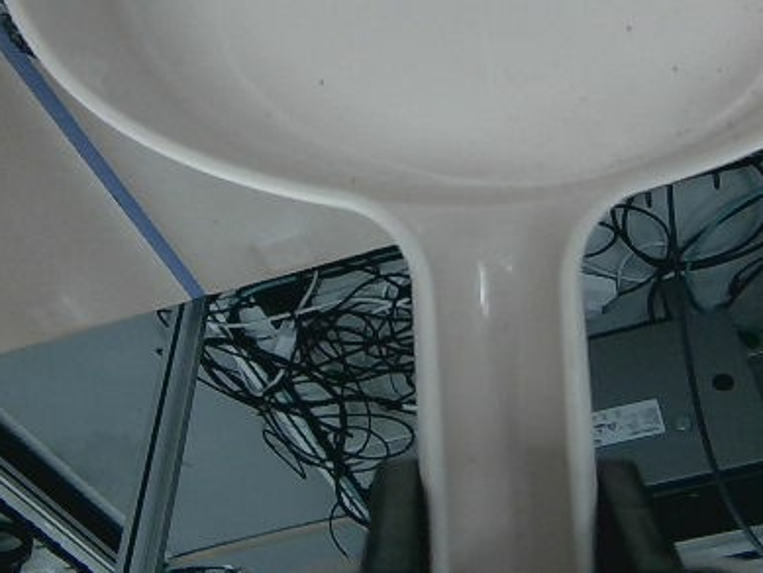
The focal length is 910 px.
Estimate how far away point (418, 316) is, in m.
0.161
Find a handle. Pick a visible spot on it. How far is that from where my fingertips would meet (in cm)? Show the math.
Where the fingertips would meet: at (504, 517), depth ≈ 16.0 cm
Handle: at (501, 334), depth ≈ 16.0 cm
Forward = object depth − fingertip depth = 16.0 − 16.0 = 0.0 cm
Right of the fingertips ≈ -0.1 cm
Down from the fingertips ≈ -3.2 cm
Distance = √(forward² + right² + down²) = √(0.0² + (-0.1)² + (-3.2)²) = 3.2 cm
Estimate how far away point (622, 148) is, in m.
0.222
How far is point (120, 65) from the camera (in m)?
0.209
